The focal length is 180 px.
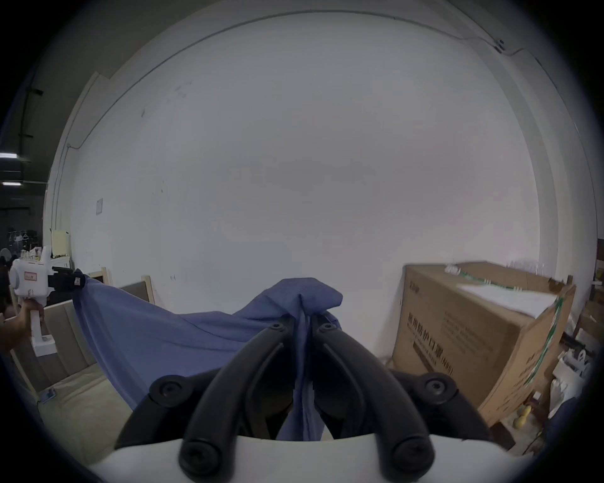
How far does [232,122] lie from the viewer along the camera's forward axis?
0.783 meters

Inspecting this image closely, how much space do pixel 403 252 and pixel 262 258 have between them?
0.631m

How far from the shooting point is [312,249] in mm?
760

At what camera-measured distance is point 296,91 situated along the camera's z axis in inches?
28.50

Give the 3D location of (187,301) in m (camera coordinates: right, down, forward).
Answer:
(-0.671, 0.352, 0.882)

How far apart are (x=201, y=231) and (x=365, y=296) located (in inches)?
33.82

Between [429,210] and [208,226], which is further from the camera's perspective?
[208,226]

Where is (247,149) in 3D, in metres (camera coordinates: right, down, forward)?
(-0.265, -0.451, 0.777)

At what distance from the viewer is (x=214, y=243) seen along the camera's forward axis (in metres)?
0.829

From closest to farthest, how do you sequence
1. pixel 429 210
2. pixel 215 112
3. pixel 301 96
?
pixel 429 210, pixel 301 96, pixel 215 112

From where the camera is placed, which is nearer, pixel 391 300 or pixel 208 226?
pixel 391 300

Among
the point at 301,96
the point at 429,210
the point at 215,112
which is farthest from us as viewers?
the point at 215,112

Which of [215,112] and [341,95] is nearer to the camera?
[341,95]

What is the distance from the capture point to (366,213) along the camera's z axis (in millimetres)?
716

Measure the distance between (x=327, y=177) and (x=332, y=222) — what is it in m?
0.197

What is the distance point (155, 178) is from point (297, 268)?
1.095 m

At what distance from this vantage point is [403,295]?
702 mm

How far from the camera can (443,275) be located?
1.617ft

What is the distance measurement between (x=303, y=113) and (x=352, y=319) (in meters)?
1.007

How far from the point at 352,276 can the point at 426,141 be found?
2.455 feet

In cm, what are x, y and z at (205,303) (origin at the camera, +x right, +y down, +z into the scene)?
(-53.0, 33.8, 86.1)

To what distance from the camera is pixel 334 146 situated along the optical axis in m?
0.716

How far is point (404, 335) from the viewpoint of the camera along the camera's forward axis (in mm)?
634
